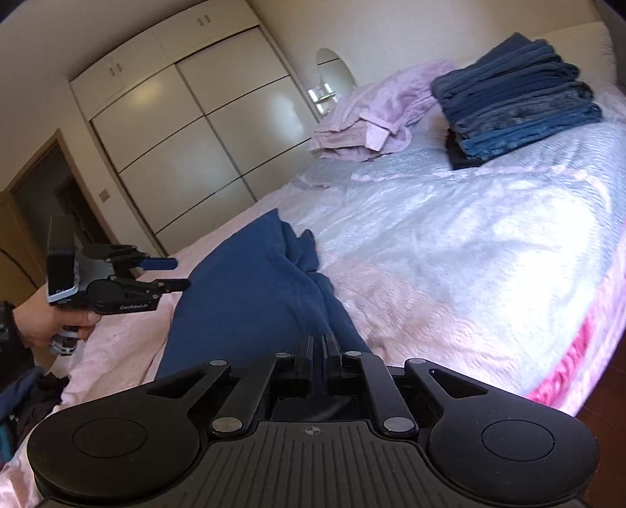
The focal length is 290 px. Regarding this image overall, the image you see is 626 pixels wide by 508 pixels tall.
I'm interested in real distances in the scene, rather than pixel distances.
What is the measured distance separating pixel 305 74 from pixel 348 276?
238.7 centimetres

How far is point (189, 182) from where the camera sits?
213.3 centimetres

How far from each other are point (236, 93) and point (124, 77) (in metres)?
1.042

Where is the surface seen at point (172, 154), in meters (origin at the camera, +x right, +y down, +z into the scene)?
(-1.112, -0.939, 2.026)

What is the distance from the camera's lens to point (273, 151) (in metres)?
2.271

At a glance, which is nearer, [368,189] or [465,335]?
[465,335]

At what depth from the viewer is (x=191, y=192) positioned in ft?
7.084

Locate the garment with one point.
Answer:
(250,297)

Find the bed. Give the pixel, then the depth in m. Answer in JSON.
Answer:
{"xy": [450, 254], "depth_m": 0.239}

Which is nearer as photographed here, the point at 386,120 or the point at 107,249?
the point at 107,249

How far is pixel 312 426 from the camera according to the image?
57 mm

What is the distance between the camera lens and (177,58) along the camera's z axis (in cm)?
177.4

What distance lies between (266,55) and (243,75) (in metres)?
0.285

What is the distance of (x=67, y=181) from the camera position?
236.0 centimetres

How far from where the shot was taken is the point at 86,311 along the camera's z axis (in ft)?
0.818

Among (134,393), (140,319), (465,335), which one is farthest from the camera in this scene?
(140,319)

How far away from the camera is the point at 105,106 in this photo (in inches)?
67.20

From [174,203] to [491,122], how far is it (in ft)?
7.469

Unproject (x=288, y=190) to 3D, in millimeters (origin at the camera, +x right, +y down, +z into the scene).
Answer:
(-94, -345, 1221)
